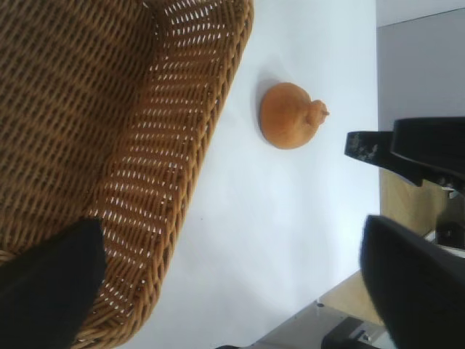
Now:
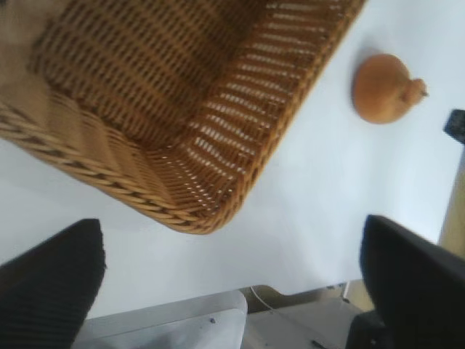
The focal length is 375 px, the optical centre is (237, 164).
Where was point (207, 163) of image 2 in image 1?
[114, 254]
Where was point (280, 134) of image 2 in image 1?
[184, 203]
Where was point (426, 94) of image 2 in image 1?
[327, 113]
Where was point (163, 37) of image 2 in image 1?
[35, 130]
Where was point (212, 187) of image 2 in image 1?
[123, 283]
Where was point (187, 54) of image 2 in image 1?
[67, 141]
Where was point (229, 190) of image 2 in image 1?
[142, 282]
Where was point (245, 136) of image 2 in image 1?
[148, 214]
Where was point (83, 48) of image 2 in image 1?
out of view
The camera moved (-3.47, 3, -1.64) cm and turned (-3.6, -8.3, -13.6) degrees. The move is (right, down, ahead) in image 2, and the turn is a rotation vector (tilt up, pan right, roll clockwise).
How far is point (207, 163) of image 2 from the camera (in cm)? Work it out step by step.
In image 1: (114, 254)
Lens distortion: small
With the camera's turn undone = (114, 254) rotated by (3.6, 8.3, 13.6) degrees = (158, 203)
Disparity in x = 158 − 207 = -49 px
Pixels from centre = 158 − 237 = -79 px
Depth = (focal length × move right − pixels from centre × move ahead) / disparity = (375 × (-3.47) − (-79) × (-1.64)) / (-49) = (-1301.25 − 129.56) / (-49) = -1430.81 / (-49) = 29.2 cm
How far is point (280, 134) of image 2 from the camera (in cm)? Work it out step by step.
In image 1: (184, 203)
Lens distortion: small
With the camera's turn undone = (184, 203) rotated by (3.6, 8.3, 13.6) degrees = (233, 172)
Disparity in x = 233 − 280 = -47 px
Pixels from centre = 233 − 237 = -4 px
Depth = (focal length × move right − pixels from centre × move ahead) / disparity = (375 × (-3.47) − (-4) × (-1.64)) / (-47) = (-1301.25 − 6.56) / (-47) = -1307.81 / (-47) = 27.8 cm
